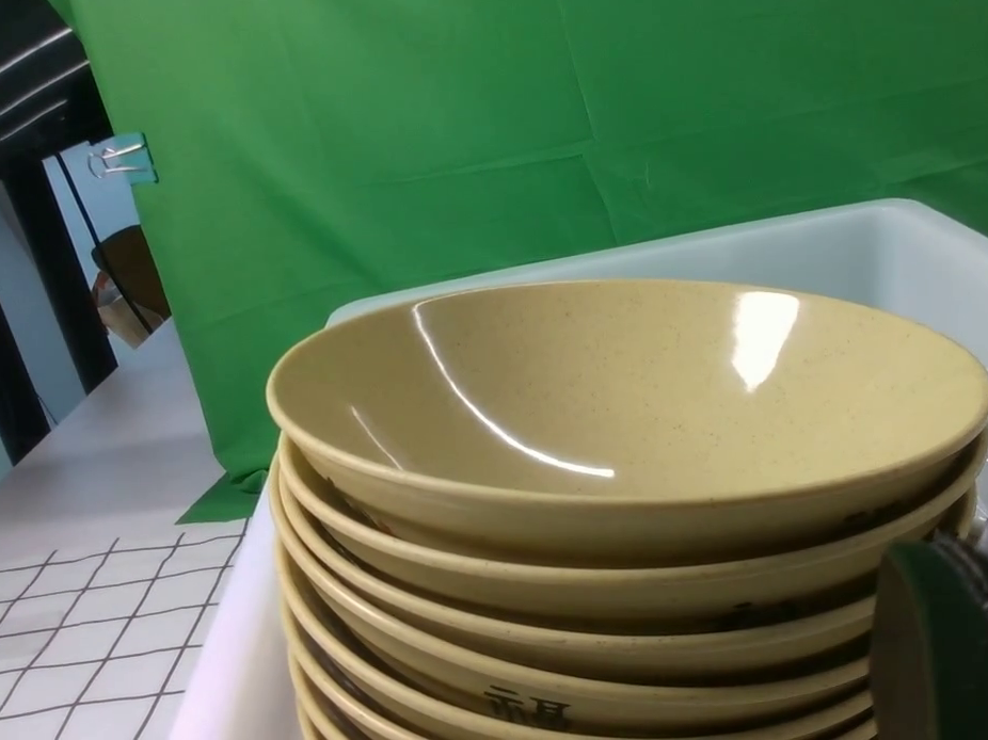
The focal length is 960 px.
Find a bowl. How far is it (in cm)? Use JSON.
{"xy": [618, 421], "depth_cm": 37.2}
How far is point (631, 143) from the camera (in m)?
0.63
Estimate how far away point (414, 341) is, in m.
0.35
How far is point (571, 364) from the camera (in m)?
0.38
